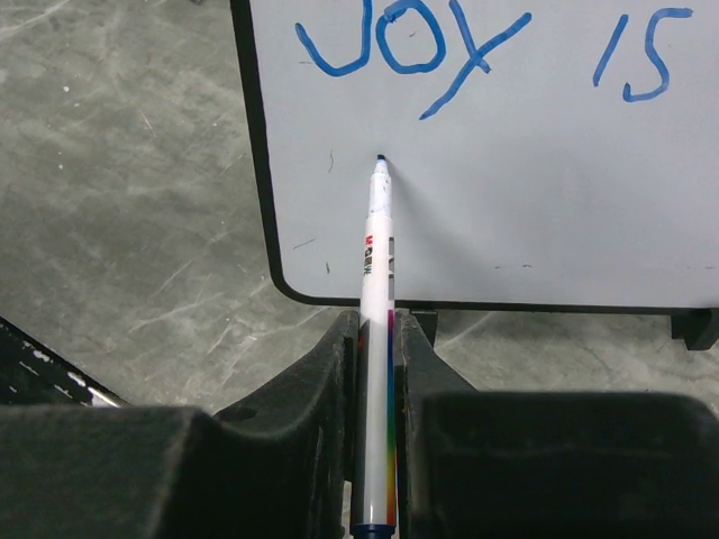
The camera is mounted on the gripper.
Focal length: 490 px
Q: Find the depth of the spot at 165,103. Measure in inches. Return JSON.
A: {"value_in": 11.1}
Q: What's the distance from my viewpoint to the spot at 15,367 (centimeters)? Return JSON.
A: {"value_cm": 26.5}
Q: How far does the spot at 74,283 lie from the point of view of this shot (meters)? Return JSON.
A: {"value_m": 0.271}
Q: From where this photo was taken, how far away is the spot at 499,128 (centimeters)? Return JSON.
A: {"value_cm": 17.2}
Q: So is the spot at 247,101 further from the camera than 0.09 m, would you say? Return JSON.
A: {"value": true}
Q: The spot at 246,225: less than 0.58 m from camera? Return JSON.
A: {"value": true}
